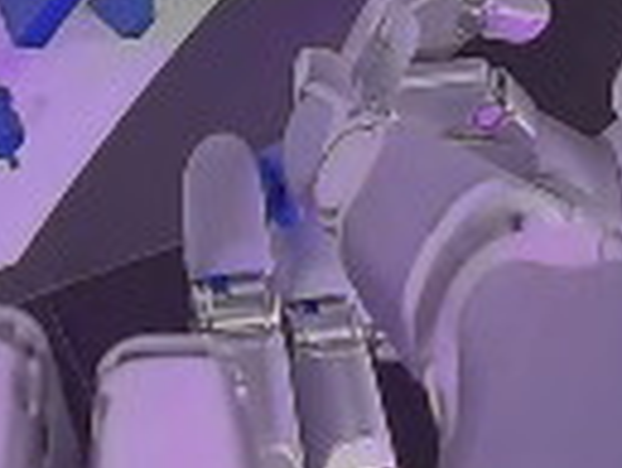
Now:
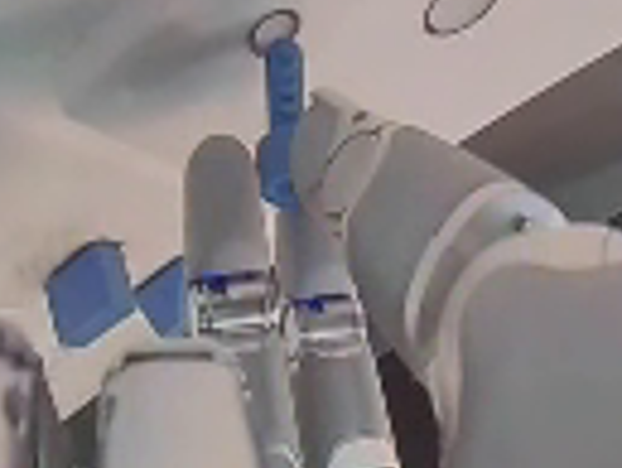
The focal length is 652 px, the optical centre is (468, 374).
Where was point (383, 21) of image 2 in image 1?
out of view
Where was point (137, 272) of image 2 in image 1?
out of view
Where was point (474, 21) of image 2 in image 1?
out of view
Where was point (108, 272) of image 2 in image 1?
out of view
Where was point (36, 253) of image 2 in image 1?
out of view
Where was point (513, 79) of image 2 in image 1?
out of view
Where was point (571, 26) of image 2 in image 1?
out of view
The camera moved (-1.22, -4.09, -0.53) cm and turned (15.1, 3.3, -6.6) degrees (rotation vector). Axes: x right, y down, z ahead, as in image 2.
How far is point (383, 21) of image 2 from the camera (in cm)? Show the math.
In image 1: out of view, so can't triangulate
Depth by eye ≈ 14.7 cm
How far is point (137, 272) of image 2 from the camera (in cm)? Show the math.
In image 1: out of view, so can't triangulate
Depth by eye ≈ 19.1 cm
